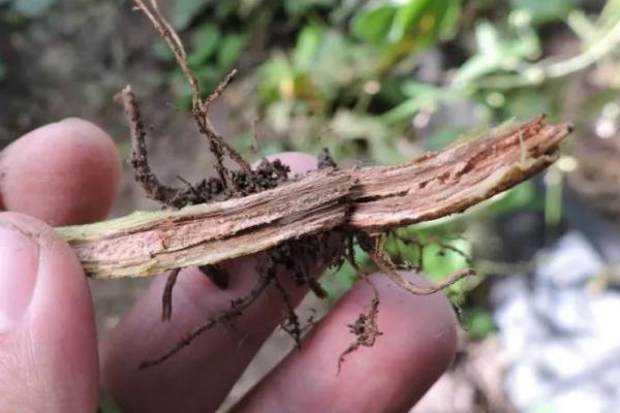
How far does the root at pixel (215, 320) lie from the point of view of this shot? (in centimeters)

Approx. 17.8 centimeters

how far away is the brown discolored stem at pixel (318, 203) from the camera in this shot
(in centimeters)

Approx. 16.4 centimeters

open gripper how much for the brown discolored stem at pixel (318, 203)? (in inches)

Approx. 0.3 inches

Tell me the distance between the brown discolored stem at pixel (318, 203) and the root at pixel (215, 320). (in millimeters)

Approx. 29 millimeters

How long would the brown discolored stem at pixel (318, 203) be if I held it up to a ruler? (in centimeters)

Approx. 8.0 centimeters

